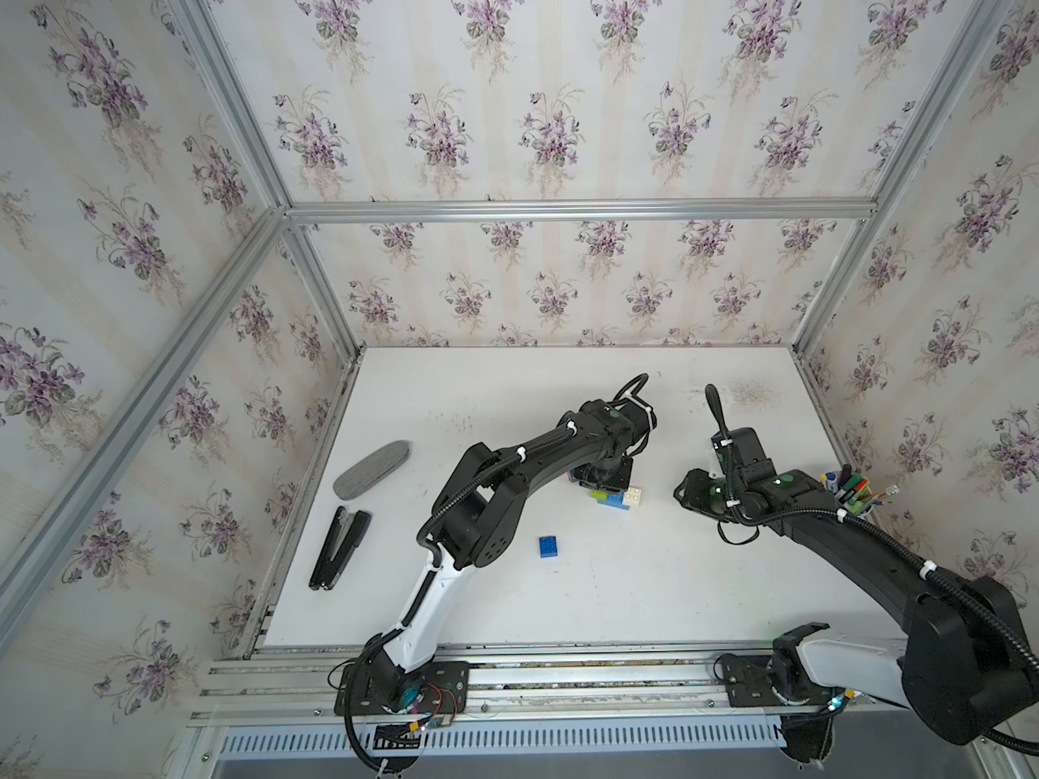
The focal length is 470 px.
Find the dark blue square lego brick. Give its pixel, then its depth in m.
(548, 543), 0.877 m
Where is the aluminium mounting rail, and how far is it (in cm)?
(505, 674), 76.5 cm
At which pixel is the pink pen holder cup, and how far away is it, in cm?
(854, 494), 84.8 cm
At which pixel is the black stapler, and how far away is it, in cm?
(349, 530), 88.0 cm
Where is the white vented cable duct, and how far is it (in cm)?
(309, 744), 69.7 cm
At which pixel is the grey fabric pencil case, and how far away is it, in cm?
(364, 473), 94.6 cm
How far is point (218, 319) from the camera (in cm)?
73.9
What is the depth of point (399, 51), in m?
0.781
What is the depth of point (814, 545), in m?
0.563
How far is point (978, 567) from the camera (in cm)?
77.3
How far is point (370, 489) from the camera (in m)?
0.949
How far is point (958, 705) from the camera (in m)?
0.412
